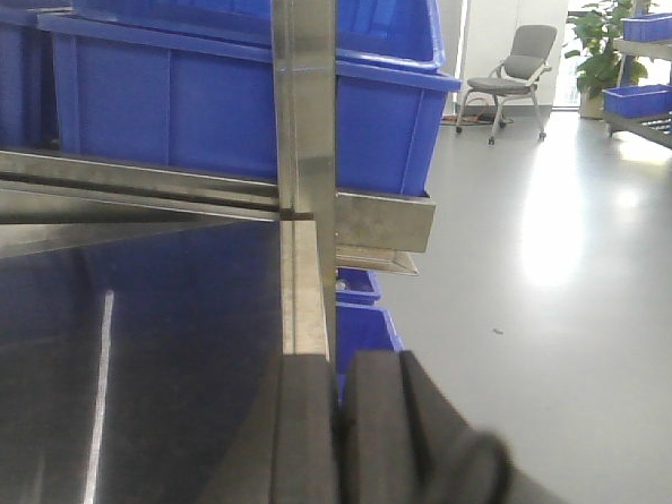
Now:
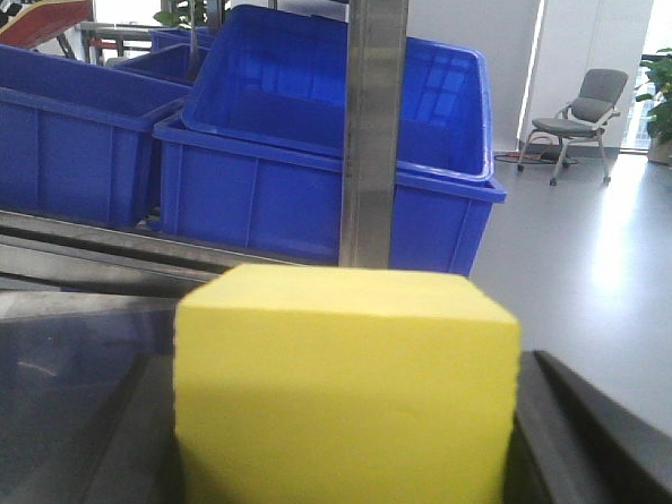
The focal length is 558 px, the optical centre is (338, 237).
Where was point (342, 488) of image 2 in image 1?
out of view
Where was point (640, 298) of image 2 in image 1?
[583, 241]
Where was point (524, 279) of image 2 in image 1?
[470, 232]
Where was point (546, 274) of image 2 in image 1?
[492, 226]
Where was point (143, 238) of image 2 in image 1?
[37, 158]
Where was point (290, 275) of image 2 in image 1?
moved
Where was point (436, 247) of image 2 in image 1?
[387, 152]
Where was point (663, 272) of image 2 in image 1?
[602, 216]
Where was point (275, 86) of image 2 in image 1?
[193, 2]
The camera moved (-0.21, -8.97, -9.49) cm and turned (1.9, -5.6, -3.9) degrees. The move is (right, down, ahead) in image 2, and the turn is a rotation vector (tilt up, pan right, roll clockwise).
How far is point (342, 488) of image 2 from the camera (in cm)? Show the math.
In image 1: out of view, so can't triangulate
Estimated depth ≈ 8.9 cm
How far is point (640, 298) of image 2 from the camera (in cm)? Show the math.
In image 1: (583, 241)
Lens distortion: small
Corrected for the turn = (583, 241) rotated by (-1.9, 5.6, 3.9) degrees = (650, 280)
Parallax in y = 280 - 298 = -18 px
Pixels from centre = 280 - 237 = 43 px
Depth = (focal length × move down - pixels from centre × move ahead) / parallax = (558 × (-8.97) - 43 × (-9.49)) / (-18) = (-5005.26 - (-408.07)) / (-18) = -4597.19 / (-18) = 255.4 cm
